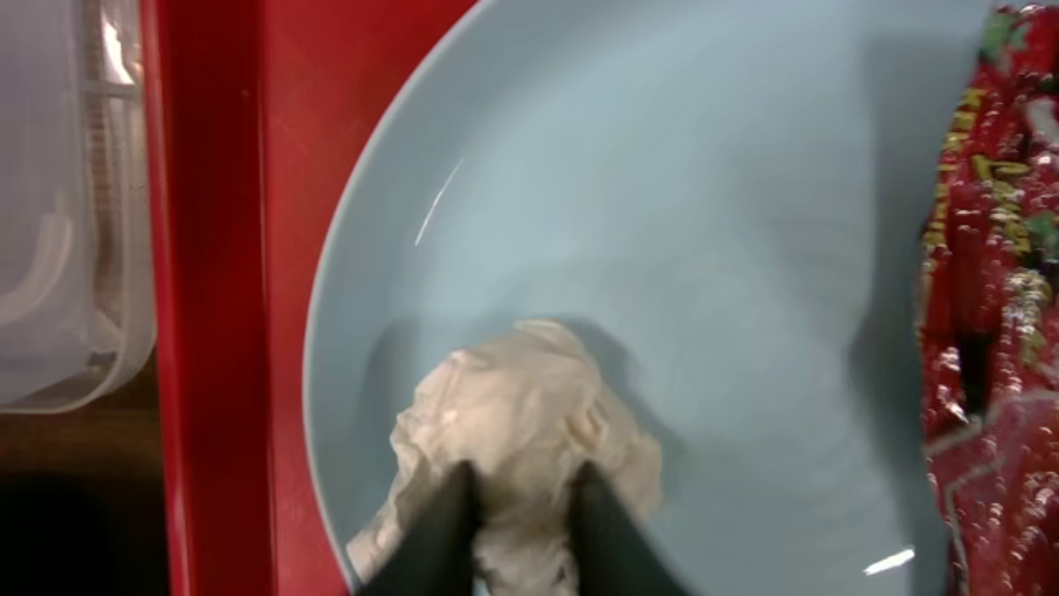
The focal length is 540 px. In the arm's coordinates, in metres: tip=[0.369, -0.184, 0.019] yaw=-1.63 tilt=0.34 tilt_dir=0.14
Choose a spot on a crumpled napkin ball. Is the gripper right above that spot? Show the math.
Crumpled napkin ball: at (522, 406)
Going straight down, the gripper lands at: (525, 489)
Gap right in the image ~ 0.000 m
Gap up in the image ~ 0.016 m
Image right, in the arm's axes = (cos(yaw), sin(yaw)) = (cos(-1.63), sin(-1.63)) = (-0.059, -0.998)
Image up, in the arm's axes = (-sin(yaw), cos(yaw)) = (0.998, -0.059)
Move = gap right * image right + gap up * image up = 0.000 * (-0.059, -0.998) + 0.016 * (0.998, -0.059) = (0.016, -0.001) m
New position = tip + move = (0.369, -0.184) + (0.016, -0.001) = (0.385, -0.185) m
Length of the move = sqrt(0.016**2 + (-0.001)**2) = 0.016 m
Lined up (within 0.02 m)? 0.016 < 0.02, so yes
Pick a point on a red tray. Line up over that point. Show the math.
Red tray: at (209, 298)
Going straight down, the gripper lands at: (525, 489)
Gap right in the image ~ -0.069 m
Gap up in the image ~ 0.031 m
Image right, in the arm's axes = (cos(yaw), sin(yaw)) = (cos(-1.63), sin(-1.63)) = (-0.059, -0.998)
Image up, in the arm's axes = (-sin(yaw), cos(yaw)) = (0.998, -0.059)
Move = gap right * image right + gap up * image up = -0.069 * (-0.059, -0.998) + 0.031 * (0.998, -0.059) = (0.035, 0.067) m
New position = tip + move = (0.369, -0.184) + (0.035, 0.067) = (0.404, -0.117) m
Length of the move = sqrt(0.035**2 + 0.067**2) = 0.076 m
Lined up already (within 0.02 m)? 0.076 >= 0.02, so no
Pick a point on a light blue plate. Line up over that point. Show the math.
Light blue plate: at (695, 216)
Going straight down, the gripper lands at: (525, 489)
Gap right in the image ~ 0.033 m
Gap up in the image ~ 0.050 m
Image right, in the arm's axes = (cos(yaw), sin(yaw)) = (cos(-1.63), sin(-1.63)) = (-0.059, -0.998)
Image up, in the arm's axes = (-sin(yaw), cos(yaw)) = (0.998, -0.059)
Move = gap right * image right + gap up * image up = 0.033 * (-0.059, -0.998) + 0.050 * (0.998, -0.059) = (0.048, -0.036) m
New position = tip + move = (0.369, -0.184) + (0.048, -0.036) = (0.417, -0.220) m
Length of the move = sqrt(0.048**2 + (-0.036)**2) = 0.060 m
Lined up already (within 0.02 m)? 0.060 >= 0.02, so no
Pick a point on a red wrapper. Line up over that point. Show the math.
Red wrapper: at (993, 249)
Going straight down, the gripper lands at: (525, 489)
Gap right in the image ~ 0.082 m
Gap up in the image ~ 0.044 m
Image right, in the arm's axes = (cos(yaw), sin(yaw)) = (cos(-1.63), sin(-1.63)) = (-0.059, -0.998)
Image up, in the arm's axes = (-sin(yaw), cos(yaw)) = (0.998, -0.059)
Move = gap right * image right + gap up * image up = 0.082 * (-0.059, -0.998) + 0.044 * (0.998, -0.059) = (0.039, -0.084) m
New position = tip + move = (0.369, -0.184) + (0.039, -0.084) = (0.408, -0.268) m
Length of the move = sqrt(0.039**2 + (-0.084)**2) = 0.093 m
Lined up already (within 0.02 m)? 0.093 >= 0.02, so no
